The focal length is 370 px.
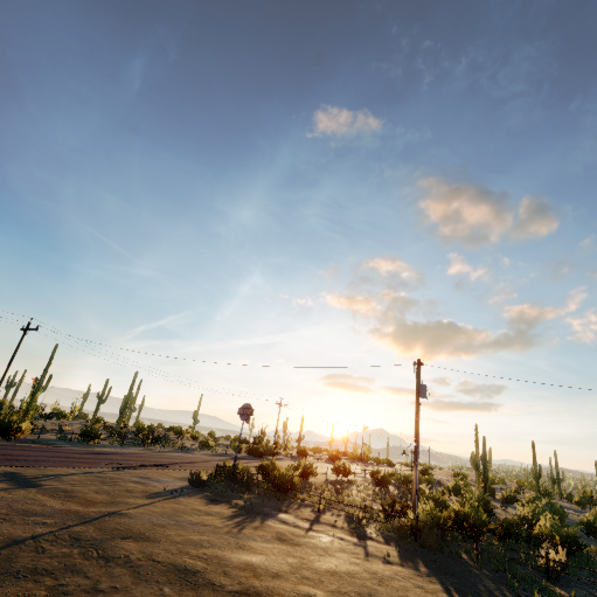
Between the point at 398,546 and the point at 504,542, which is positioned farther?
the point at 504,542

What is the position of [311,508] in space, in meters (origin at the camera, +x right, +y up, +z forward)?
(0.73, -11.23, 20.59)

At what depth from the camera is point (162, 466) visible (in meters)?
25.5

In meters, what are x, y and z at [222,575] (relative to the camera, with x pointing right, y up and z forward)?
(-1.81, -6.70, 9.48)

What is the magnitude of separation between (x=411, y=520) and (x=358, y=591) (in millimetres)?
8916

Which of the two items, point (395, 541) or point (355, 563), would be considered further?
point (395, 541)

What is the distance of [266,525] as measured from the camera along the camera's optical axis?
15110 millimetres

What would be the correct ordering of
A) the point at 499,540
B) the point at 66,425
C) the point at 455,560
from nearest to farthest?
the point at 455,560, the point at 499,540, the point at 66,425

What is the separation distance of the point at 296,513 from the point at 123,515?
8.82 meters

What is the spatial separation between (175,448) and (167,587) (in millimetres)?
38561

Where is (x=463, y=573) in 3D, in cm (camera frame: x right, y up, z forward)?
(578, -960, 1350)

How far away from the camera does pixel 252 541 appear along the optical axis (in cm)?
1277

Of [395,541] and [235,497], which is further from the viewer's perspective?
[235,497]

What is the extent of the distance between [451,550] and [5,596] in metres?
15.3

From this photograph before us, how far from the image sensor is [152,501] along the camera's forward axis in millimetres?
15556

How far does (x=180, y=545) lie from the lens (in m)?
11.0

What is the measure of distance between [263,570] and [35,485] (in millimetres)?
10299

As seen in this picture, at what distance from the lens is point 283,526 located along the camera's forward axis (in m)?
15.5

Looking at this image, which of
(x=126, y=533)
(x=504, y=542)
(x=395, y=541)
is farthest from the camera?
(x=504, y=542)

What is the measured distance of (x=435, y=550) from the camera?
621 inches

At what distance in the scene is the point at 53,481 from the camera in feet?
52.8

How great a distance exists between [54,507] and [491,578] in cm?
1481

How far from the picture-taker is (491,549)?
57.0 feet
